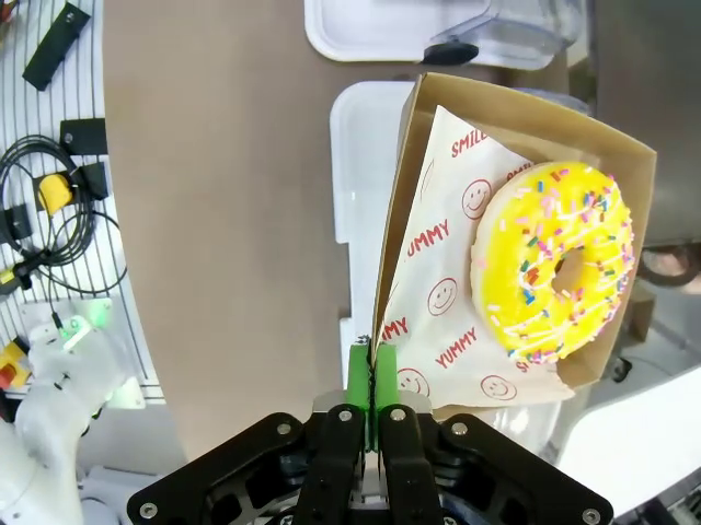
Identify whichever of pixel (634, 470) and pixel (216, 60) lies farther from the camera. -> Pixel (634, 470)
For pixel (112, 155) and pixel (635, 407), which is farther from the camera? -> Pixel (635, 407)
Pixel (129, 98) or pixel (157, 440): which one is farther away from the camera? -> Pixel (157, 440)
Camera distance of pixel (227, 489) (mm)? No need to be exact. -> Approx. 83 millimetres
